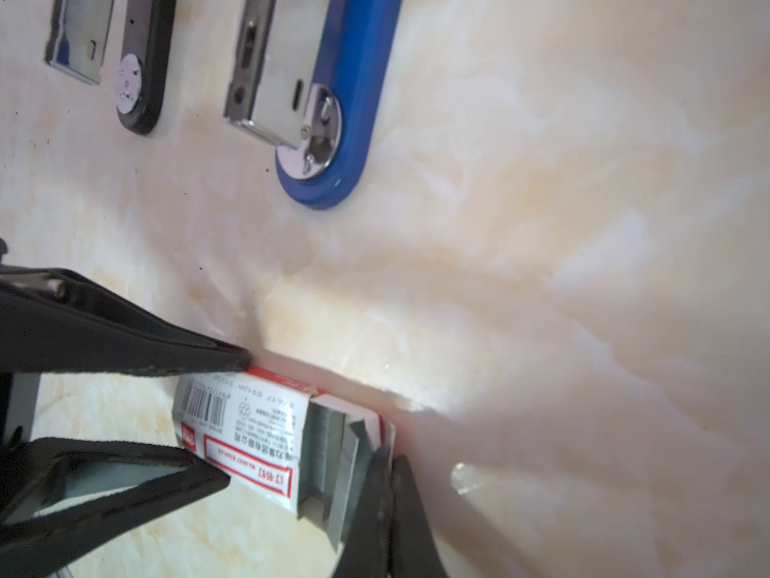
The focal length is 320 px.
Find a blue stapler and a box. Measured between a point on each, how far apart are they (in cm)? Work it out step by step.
Blue stapler: at (311, 46), depth ≈ 9.1 cm
Box: at (288, 438), depth ≈ 10.9 cm
Gap in the image plane ≈ 11.1 cm
Depth gap = 10.9 - 9.1 = 1.8 cm
Total distance = sqrt(gap in the image plane^2 + depth gap^2) = sqrt(11.1^2 + 1.8^2) = 11.2 cm
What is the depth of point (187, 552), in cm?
16.1
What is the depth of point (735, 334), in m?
0.063
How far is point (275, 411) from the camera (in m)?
0.112
